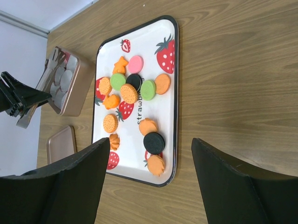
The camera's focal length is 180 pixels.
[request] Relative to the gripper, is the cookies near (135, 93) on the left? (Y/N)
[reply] Y
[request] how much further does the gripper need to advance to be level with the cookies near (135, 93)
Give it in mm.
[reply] 210 mm
